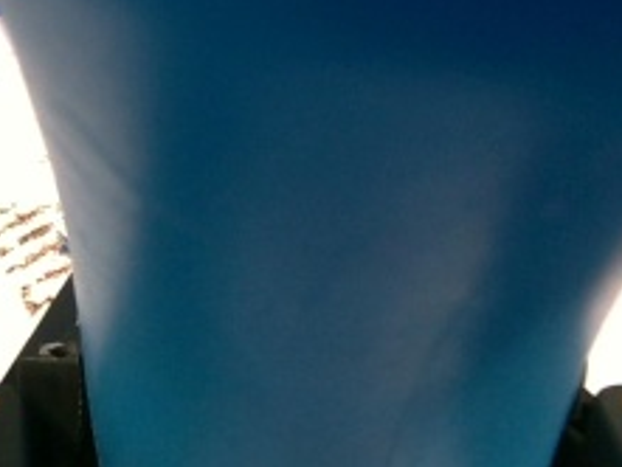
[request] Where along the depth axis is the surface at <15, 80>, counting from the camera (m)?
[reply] Roughly 0.295 m.
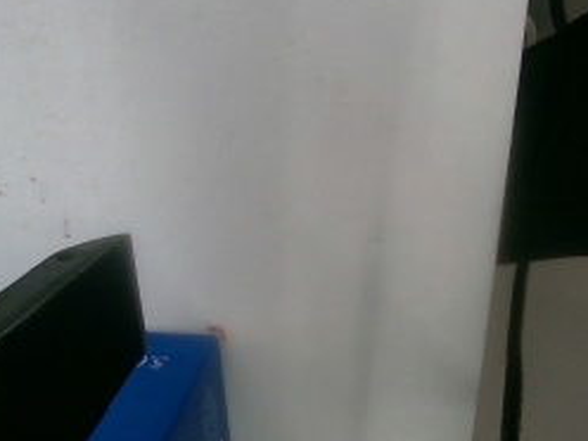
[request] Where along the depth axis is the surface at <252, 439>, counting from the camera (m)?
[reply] Roughly 0.304 m.
